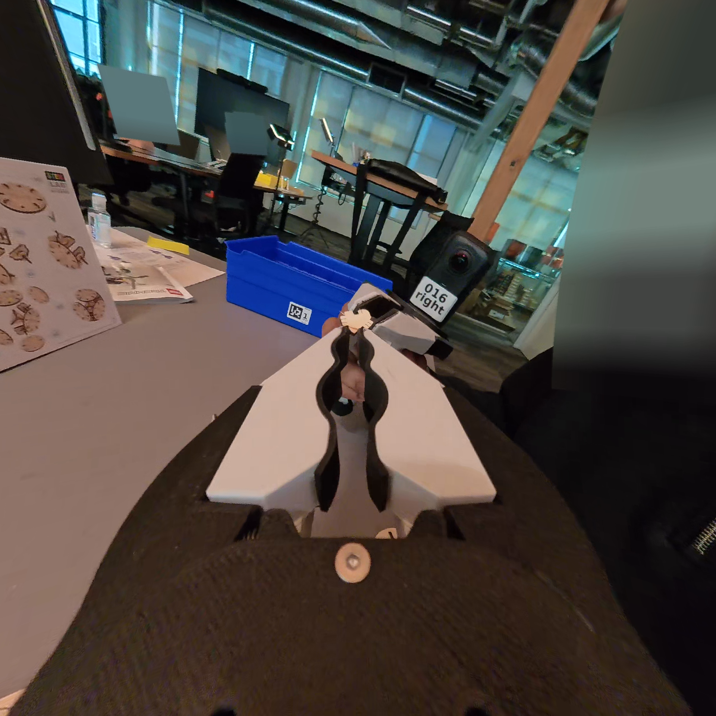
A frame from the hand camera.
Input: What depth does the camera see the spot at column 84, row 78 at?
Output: Roughly 166.8 centimetres.
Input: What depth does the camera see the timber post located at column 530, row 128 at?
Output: Roughly 226.9 centimetres.
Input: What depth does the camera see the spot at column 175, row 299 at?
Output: Roughly 47.6 centimetres.
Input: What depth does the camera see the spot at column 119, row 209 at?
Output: Roughly 243.8 centimetres.
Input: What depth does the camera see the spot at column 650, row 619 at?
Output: Roughly 18.4 centimetres.
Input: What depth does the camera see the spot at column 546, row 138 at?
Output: Roughly 449.4 centimetres.
